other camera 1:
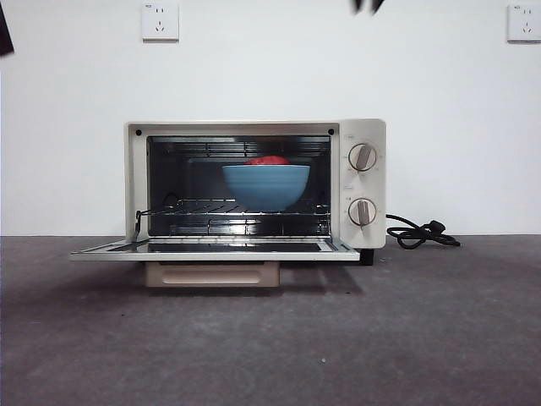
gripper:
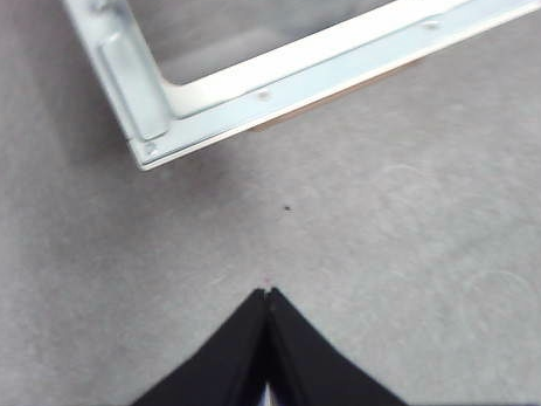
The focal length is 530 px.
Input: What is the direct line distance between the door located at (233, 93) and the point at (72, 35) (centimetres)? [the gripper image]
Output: 13.4 cm.
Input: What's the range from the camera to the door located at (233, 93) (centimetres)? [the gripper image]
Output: 32.0 cm.
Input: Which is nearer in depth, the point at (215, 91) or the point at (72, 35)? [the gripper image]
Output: The point at (215, 91).
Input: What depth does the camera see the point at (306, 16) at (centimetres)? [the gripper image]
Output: 38.8 cm.
